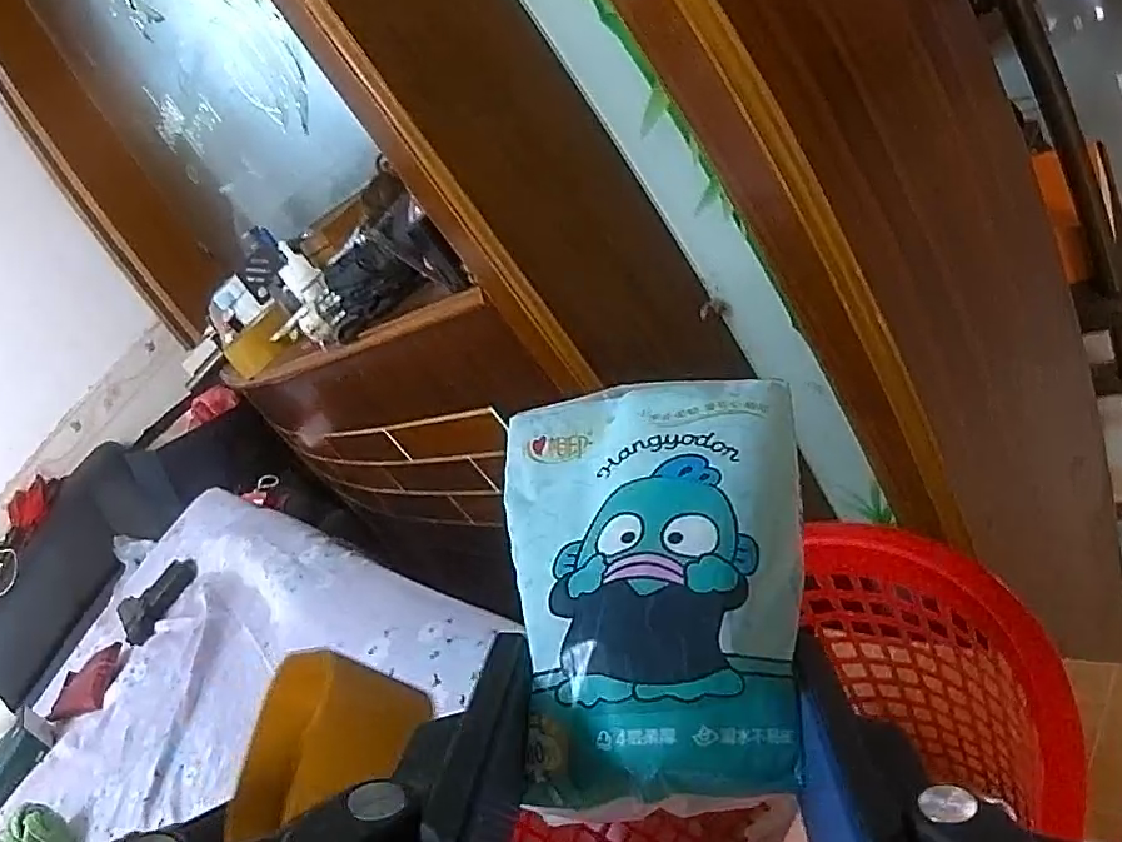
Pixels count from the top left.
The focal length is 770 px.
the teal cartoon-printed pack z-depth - 11.0cm
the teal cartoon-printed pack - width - 4.0cm
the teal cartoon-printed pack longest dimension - 6.2cm
